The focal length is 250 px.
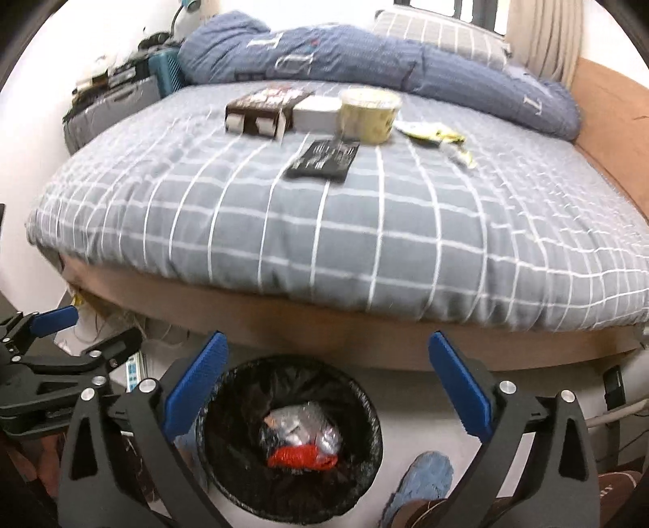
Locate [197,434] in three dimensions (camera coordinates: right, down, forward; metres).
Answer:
(-0.204, 0.260, 0.277)

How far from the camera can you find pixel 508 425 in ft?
0.15

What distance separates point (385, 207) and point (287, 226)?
8.2 centimetres

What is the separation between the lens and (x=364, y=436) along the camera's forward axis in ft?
1.03

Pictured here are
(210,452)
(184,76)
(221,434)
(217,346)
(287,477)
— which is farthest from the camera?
(184,76)

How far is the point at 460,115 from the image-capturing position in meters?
0.58

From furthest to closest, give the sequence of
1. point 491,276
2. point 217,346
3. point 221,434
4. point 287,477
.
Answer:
point 287,477 > point 221,434 > point 491,276 > point 217,346

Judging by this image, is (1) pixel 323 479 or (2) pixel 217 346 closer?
(2) pixel 217 346

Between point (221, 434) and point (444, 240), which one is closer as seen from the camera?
point (444, 240)

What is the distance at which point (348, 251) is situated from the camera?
19.5cm

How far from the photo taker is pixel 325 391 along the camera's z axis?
0.41 metres

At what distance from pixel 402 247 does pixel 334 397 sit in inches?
13.00

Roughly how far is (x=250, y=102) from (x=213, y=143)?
0.08m

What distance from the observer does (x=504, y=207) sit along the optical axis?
8.67 inches

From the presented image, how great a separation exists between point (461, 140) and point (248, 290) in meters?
0.39

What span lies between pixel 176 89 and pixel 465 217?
132.3 centimetres

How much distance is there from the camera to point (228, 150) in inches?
10.86

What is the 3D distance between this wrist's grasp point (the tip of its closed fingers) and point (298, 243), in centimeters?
9.1

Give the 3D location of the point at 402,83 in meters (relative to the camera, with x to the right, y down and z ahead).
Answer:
(0.260, -0.650, 0.699)

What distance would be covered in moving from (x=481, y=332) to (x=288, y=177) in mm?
278

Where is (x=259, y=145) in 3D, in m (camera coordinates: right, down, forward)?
(-0.093, -0.156, 0.292)

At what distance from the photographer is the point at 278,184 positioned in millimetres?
218

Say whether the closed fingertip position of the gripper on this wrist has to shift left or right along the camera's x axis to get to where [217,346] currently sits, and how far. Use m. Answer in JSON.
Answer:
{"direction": "left", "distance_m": 0.051}

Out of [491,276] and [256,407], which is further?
[256,407]

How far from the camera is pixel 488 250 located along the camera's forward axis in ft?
0.63

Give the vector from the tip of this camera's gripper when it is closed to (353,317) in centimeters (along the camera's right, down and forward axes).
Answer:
(2.3, 1.8, 13.0)

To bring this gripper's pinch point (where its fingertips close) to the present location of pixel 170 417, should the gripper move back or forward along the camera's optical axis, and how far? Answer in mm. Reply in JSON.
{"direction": "back", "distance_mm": 75}
